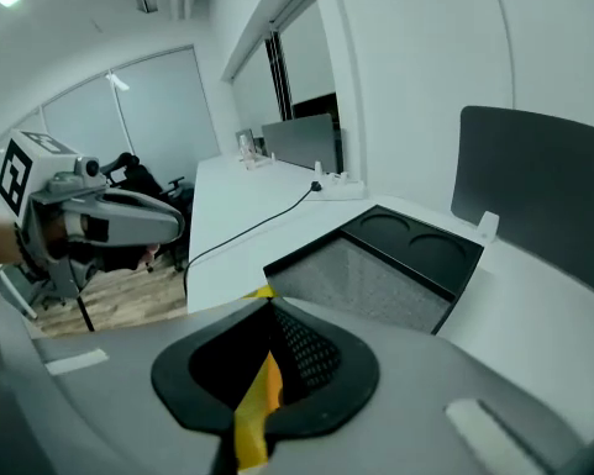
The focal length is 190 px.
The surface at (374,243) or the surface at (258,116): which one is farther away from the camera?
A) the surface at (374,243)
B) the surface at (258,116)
B
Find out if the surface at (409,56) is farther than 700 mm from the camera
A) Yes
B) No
B
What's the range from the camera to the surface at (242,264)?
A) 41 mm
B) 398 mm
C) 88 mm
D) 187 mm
B
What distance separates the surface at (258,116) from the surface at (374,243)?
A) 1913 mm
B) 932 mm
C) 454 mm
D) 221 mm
A
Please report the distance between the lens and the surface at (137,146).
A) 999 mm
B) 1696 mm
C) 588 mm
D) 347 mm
B
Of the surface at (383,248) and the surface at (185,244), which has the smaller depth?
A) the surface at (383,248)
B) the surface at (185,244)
A
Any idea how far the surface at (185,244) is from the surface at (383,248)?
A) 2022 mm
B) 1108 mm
A
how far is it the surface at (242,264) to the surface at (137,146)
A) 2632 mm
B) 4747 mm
A
